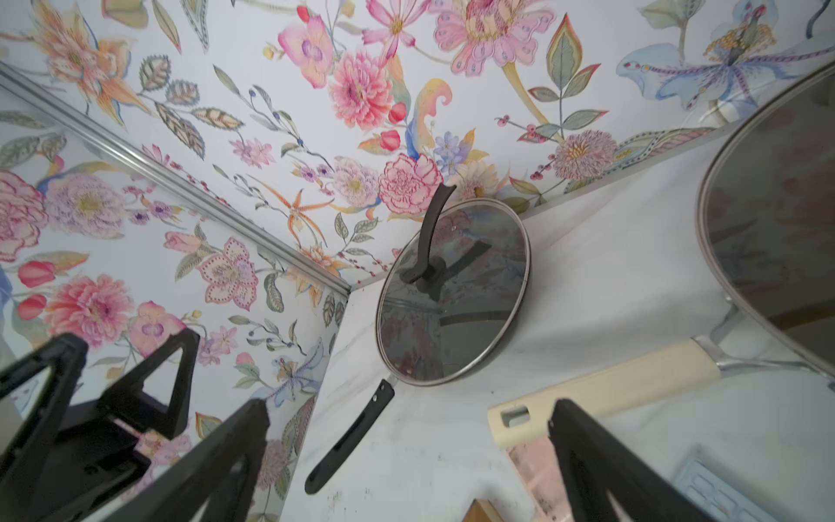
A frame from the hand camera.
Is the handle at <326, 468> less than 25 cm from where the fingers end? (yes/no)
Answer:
No
